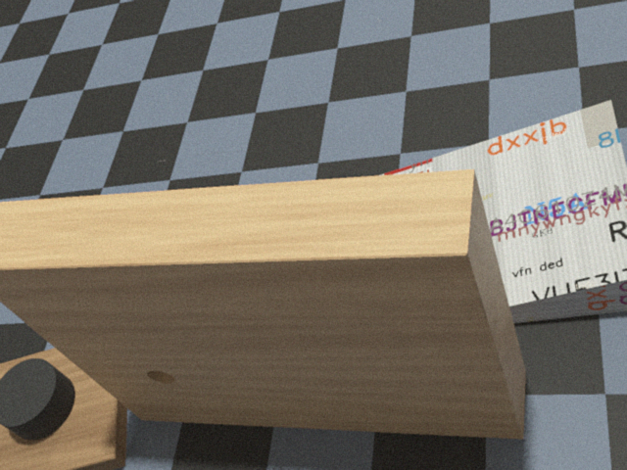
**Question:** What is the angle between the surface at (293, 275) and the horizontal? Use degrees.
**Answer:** 90

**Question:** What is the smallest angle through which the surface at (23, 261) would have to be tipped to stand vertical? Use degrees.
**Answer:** 89

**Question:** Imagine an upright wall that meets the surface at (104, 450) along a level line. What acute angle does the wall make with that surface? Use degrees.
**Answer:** 90

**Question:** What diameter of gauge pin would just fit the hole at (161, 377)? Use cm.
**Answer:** 1.1

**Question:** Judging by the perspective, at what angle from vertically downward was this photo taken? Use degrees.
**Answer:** 41

